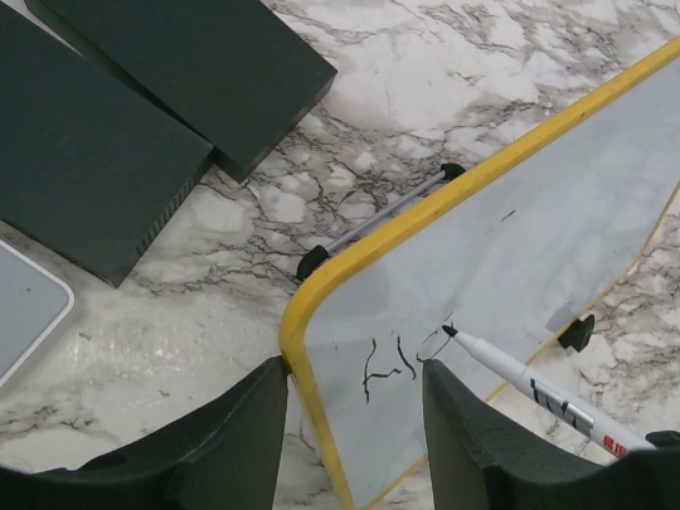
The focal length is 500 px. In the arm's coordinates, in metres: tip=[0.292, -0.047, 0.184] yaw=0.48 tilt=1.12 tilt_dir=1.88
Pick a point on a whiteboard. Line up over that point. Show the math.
Whiteboard: pixel (511, 265)
Spot straight below the gripper: (341, 374)
Offset right in the picture ≈ 0.077 m
Offset up in the picture ≈ 0.049 m
Picture right, in the arm's axes = (cos(yaw), sin(yaw)) = (cos(0.48), sin(0.48)) = (0.887, 0.462)
Picture up, in the arm's axes = (-sin(yaw), cos(yaw)) = (-0.462, 0.887)
Move = offset right × picture right + offset up × picture up = 0.077 × (0.887, 0.462) + 0.049 × (-0.462, 0.887) = (0.046, 0.079) m
Goal = tip + move = (0.292, -0.047) + (0.046, 0.079) = (0.338, 0.032) m
Distance to move = √(0.046² + 0.079²) = 0.091 m
Lined up before moving (within 0.02 m)? 0.091 ≥ 0.02, so no
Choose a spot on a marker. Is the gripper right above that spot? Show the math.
Marker: pixel (592, 422)
Spot straight below the gripper: (341, 374)
Offset right in the picture ≈ 0.081 m
Offset up in the picture ≈ -0.016 m
Picture right, in the arm's axes = (cos(yaw), sin(yaw)) = (cos(0.48), sin(0.48)) = (0.887, 0.462)
Picture up, in the arm's axes = (-sin(yaw), cos(yaw)) = (-0.462, 0.887)
Move = offset right × picture right + offset up × picture up = 0.081 × (0.887, 0.462) + (-0.016) × (-0.462, 0.887) = (0.079, 0.023) m
Goal = tip + move = (0.292, -0.047) + (0.079, 0.023) = (0.371, -0.024) m
Distance to move = √(0.079² + 0.023²) = 0.082 m
Lined up (within 0.02 m)? 0.082 ≥ 0.02, so no
